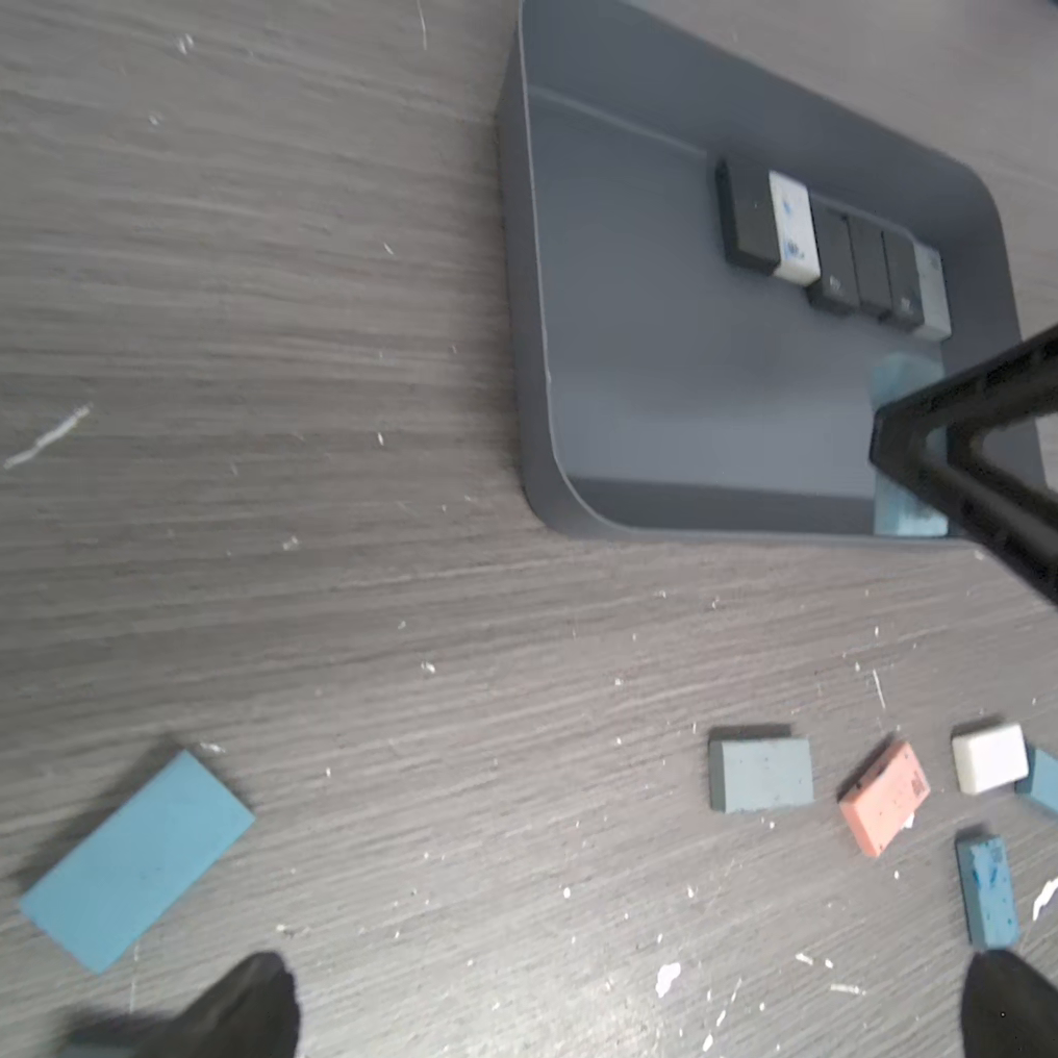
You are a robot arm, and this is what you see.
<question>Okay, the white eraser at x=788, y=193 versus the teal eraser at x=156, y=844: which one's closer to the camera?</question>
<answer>the teal eraser</answer>
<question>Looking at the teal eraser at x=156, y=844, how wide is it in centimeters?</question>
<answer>around 2.5 centimetres</answer>
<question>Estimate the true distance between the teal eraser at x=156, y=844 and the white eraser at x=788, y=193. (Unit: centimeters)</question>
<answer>around 34.6 centimetres</answer>
